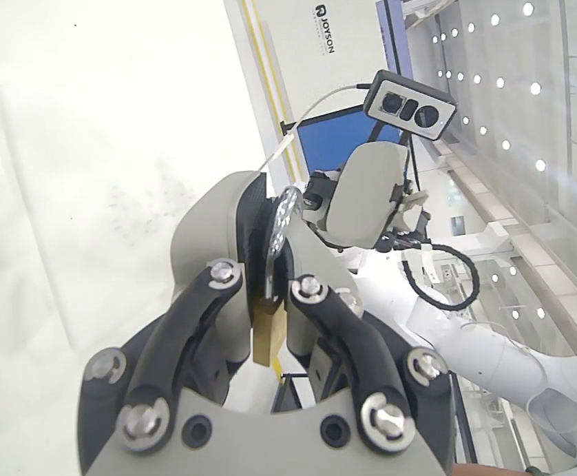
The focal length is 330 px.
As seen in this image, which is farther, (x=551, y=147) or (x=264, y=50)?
(x=551, y=147)

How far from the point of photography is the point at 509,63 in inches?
222.84

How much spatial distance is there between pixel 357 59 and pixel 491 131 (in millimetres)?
5484

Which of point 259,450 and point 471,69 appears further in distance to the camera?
point 471,69

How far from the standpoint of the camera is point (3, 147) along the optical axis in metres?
0.200

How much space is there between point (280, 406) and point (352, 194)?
2409mm

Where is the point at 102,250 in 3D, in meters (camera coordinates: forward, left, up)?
(0.275, 0.159, -0.011)

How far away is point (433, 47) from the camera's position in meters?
6.643

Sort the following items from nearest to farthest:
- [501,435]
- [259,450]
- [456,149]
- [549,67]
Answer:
1. [259,450]
2. [549,67]
3. [501,435]
4. [456,149]

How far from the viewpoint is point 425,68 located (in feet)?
22.676

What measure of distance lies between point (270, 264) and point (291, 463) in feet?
0.201

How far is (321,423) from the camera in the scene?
66 millimetres

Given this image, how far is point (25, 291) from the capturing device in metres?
0.213

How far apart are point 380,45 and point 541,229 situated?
550.3 centimetres

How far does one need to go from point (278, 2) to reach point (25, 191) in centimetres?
308.1

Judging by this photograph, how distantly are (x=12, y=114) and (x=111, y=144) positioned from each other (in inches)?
3.52

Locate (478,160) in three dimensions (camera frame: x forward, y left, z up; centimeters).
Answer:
(723.2, -423.0, 172.0)

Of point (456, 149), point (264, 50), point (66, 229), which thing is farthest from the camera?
point (456, 149)

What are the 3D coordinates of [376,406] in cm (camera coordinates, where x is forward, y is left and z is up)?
(6.7, -1.7, -3.3)

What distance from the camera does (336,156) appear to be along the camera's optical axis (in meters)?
3.269

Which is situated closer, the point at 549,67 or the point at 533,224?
the point at 549,67

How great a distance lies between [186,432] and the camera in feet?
0.210

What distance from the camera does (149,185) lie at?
0.338 m
